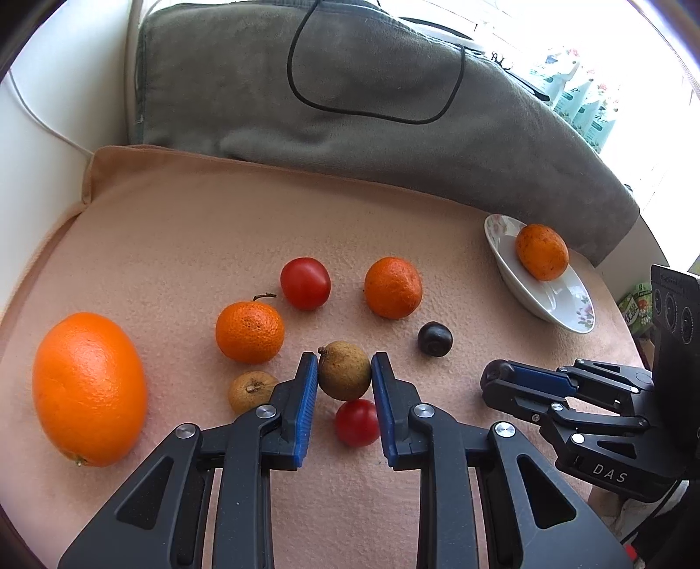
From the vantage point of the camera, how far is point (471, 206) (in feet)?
0.960

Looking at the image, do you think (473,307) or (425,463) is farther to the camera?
(473,307)

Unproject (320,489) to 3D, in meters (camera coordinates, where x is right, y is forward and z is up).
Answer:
(-0.012, 0.102, -0.094)

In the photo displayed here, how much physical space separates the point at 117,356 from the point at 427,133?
0.291 m

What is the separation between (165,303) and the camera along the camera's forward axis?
14.2 centimetres

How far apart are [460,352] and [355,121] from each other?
224 millimetres

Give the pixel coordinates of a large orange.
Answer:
[89, 389]

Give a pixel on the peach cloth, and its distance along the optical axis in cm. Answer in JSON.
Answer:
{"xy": [197, 228], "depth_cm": 18.8}

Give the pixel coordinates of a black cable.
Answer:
(376,115)

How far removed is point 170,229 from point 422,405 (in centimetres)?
21.4

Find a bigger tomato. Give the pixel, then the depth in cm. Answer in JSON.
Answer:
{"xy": [305, 283], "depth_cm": 15.7}

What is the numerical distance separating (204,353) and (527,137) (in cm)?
35.6

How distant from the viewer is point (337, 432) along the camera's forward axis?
117mm

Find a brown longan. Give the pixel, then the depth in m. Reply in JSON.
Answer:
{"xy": [344, 370], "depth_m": 0.114}

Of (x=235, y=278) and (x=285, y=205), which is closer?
(x=235, y=278)

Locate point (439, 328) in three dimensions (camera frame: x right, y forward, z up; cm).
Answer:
(6.0, 16.3, -2.4)

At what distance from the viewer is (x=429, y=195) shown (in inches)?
11.12

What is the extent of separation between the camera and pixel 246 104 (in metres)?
0.208

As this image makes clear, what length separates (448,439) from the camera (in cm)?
6.4

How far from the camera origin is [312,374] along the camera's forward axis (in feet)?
0.342

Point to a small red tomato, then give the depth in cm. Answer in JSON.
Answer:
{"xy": [357, 422], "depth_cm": 11.5}

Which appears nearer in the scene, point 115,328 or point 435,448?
point 435,448

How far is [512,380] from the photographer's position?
0.461 ft
